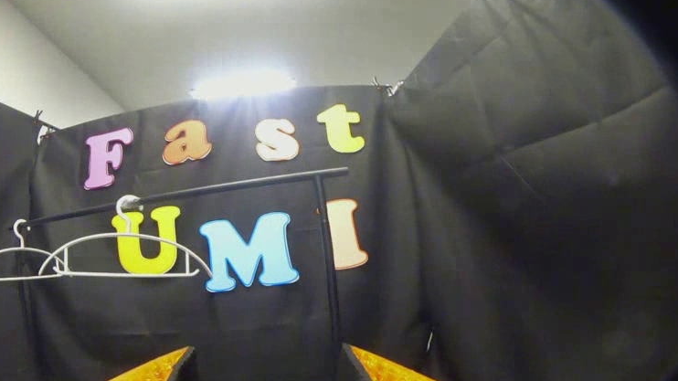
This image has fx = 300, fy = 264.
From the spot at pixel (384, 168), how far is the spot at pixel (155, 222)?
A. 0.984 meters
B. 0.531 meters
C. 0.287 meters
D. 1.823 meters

A

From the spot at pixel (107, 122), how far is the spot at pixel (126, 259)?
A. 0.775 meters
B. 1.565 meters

A

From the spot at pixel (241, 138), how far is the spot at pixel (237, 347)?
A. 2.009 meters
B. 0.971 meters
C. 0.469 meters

B

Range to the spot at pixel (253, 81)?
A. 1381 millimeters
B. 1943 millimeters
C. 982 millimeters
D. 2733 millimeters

D

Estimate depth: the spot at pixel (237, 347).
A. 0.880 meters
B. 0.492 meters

A

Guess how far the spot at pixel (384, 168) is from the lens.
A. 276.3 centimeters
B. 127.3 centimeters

B

